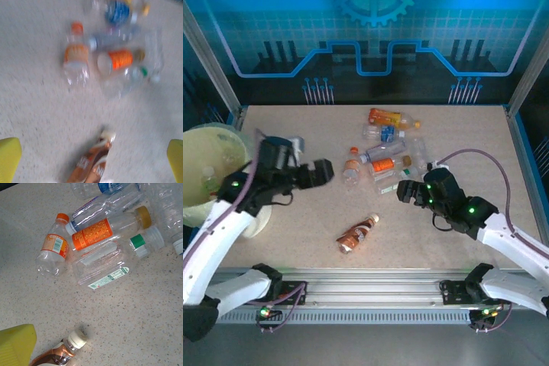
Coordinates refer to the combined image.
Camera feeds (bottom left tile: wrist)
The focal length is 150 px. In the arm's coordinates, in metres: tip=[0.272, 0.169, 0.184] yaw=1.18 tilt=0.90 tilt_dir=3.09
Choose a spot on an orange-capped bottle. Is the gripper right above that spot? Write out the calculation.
Orange-capped bottle: at (53, 250)
Where the gripper would land: (150, 332)
Offset right in the picture ≈ -0.173 m
Offset up in the picture ≈ 0.165 m
Picture right, in the arm's axes = (cos(yaw), sin(yaw)) = (cos(1.18), sin(1.18)) = (0.381, 0.925)
Picture up, in the arm's axes = (-sin(yaw), cos(yaw)) = (-0.925, 0.381)
Move = offset right * picture right + offset up * picture up = -0.173 * (0.381, 0.925) + 0.165 * (-0.925, 0.381) = (-0.219, -0.097) m
Goal = tip + move = (0.272, 0.169) + (-0.219, -0.097) = (0.053, 0.072) m
Distance to move = sqrt((-0.219)^2 + (-0.097)^2) = 0.240 m
Lined up (within 0.02 m)? 0.240 >= 0.02, so no
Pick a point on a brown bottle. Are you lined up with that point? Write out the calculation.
Brown bottle: at (60, 355)
Where the gripper would land: (150, 332)
Offset right in the picture ≈ -0.146 m
Offset up in the picture ≈ -0.034 m
Picture right, in the arm's axes = (cos(yaw), sin(yaw)) = (cos(1.18), sin(1.18)) = (0.381, 0.925)
Picture up, in the arm's axes = (-sin(yaw), cos(yaw)) = (-0.925, 0.381)
Move = offset right * picture right + offset up * picture up = -0.146 * (0.381, 0.925) + (-0.034) * (-0.925, 0.381) = (-0.024, -0.148) m
Goal = tip + move = (0.272, 0.169) + (-0.024, -0.148) = (0.248, 0.021) m
Distance to move = sqrt((-0.024)^2 + (-0.148)^2) = 0.150 m
Lined up (within 0.02 m)? 0.150 >= 0.02, so no
